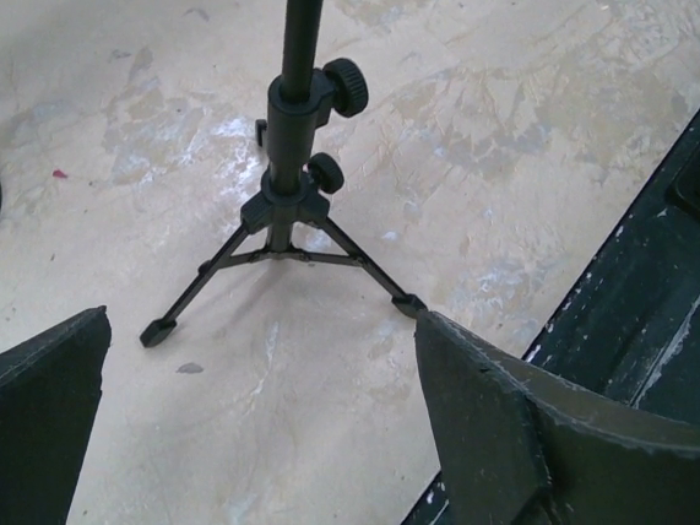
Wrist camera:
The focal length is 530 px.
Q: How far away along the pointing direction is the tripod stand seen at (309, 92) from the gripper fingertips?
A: 7.7 cm.
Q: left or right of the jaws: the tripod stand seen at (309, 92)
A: Right.
